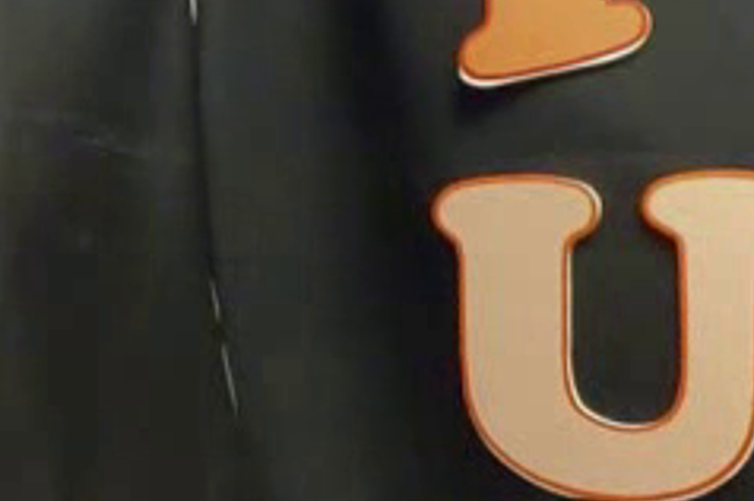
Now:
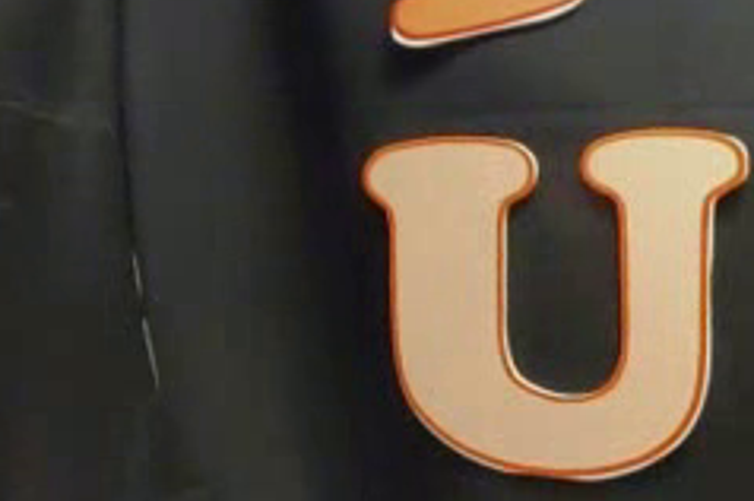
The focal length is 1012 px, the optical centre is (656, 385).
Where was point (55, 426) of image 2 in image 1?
[136, 449]
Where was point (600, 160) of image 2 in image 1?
[660, 199]
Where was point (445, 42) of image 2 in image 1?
[511, 83]
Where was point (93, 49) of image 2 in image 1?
[169, 84]
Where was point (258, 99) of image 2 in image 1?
[331, 136]
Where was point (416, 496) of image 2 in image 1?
out of view
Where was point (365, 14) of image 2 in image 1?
[434, 53]
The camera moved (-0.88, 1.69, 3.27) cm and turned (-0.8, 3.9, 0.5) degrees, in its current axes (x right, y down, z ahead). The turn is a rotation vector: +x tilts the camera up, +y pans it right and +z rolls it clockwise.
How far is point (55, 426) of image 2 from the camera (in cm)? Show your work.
Same point in image 1: (136, 449)
Lens distortion: too large to triangulate
Depth ~ 71.9 cm
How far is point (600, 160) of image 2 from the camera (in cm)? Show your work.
Same point in image 1: (660, 199)
Lens distortion: too large to triangulate
Depth ~ 78.6 cm
